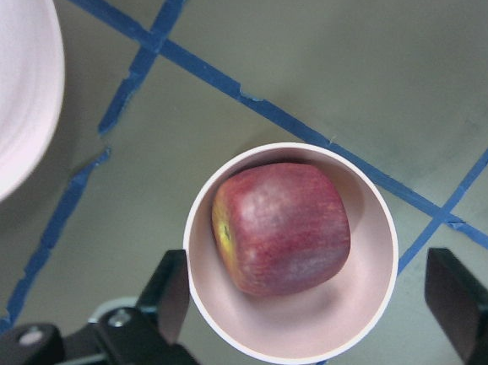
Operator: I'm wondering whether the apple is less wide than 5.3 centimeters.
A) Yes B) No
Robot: B)
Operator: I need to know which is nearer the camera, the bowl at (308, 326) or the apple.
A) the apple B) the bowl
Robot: A)
